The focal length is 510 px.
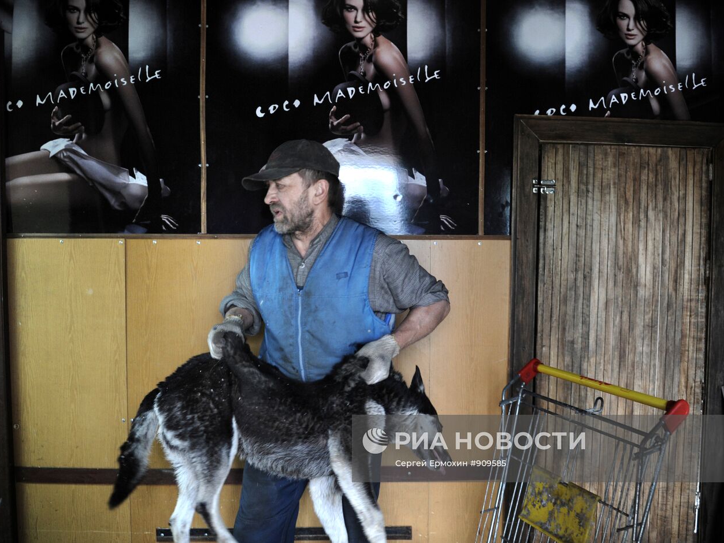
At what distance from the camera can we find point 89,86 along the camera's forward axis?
8.04ft

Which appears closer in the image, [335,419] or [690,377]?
[335,419]

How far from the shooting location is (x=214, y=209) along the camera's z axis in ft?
8.10

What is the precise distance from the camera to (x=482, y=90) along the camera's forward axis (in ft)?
8.24

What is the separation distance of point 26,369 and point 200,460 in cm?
103

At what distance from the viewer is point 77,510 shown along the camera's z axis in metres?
2.51

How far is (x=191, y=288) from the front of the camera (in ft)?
8.11

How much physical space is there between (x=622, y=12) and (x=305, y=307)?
2132 millimetres

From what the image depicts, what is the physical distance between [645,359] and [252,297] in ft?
6.55

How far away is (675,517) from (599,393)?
0.80 m

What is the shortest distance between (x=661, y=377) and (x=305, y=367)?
1.82 meters

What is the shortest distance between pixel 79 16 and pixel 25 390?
1850 mm

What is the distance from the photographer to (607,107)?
256 centimetres

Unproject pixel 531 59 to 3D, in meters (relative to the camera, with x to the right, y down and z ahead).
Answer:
(0.83, -1.04, 2.52)

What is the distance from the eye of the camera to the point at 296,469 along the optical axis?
89.8 inches

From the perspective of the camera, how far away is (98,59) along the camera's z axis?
245 centimetres

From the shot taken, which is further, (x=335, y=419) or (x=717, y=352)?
(x=717, y=352)

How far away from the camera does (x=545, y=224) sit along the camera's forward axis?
256 centimetres

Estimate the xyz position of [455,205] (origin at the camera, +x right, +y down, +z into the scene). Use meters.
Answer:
(0.46, -0.32, 2.52)

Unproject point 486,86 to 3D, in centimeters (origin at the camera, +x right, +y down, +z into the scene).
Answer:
(61, -91, 251)
